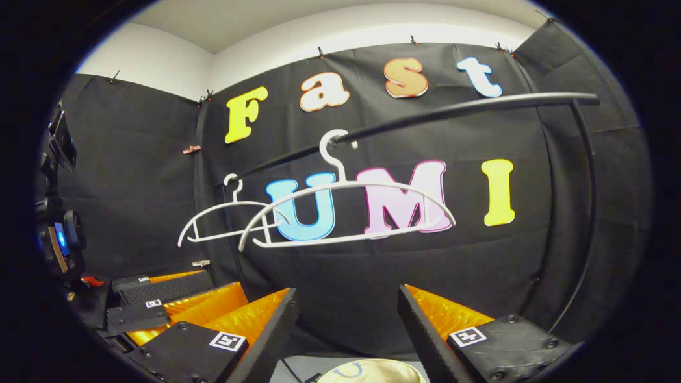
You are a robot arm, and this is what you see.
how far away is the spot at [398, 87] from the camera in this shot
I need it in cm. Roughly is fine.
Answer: 77 cm
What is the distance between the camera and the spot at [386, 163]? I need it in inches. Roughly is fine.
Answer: 30 in
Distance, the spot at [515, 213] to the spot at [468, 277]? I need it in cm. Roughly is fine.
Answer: 36 cm
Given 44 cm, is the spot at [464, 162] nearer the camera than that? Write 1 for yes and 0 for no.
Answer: 0
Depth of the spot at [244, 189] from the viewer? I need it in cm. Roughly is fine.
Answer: 89 cm
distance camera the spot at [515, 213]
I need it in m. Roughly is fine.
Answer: 0.63 m
